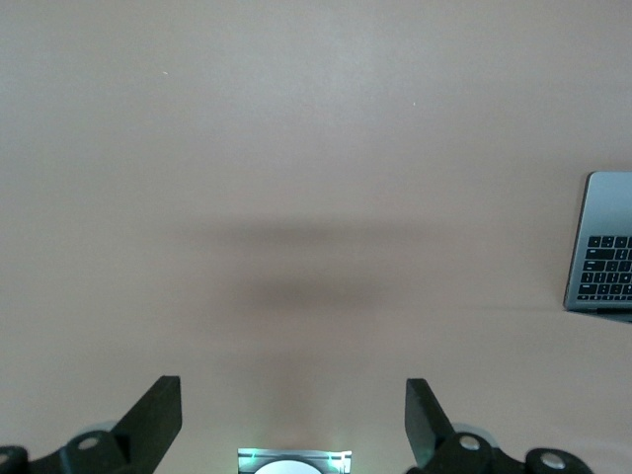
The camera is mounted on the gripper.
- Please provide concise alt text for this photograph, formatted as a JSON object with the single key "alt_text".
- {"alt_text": "View from a gripper camera over a plain, pale surface, with dark gripper fingers at the lower edge and part of a laptop at the right."}
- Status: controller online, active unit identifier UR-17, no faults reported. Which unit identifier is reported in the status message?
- The reported unit identifier is UR-17.
- I want to know how far the laptop seen at 602,245 is from the camera.
- 0.549 meters
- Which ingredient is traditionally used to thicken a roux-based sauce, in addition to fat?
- Wheat flour.
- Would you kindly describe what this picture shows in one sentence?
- The picture shows a mostly bare, pale surface seen between two dark gripper fingers, with part of a grey laptop entering the frame from the right.
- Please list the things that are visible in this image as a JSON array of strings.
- ["partly visible laptop with black keys", "two dark gripper fingers", "pale grey-beige surface", "white and pale-green object at the bottom edge"]
- what depth is the spot at pixel 228,145 at
- 0.521 meters
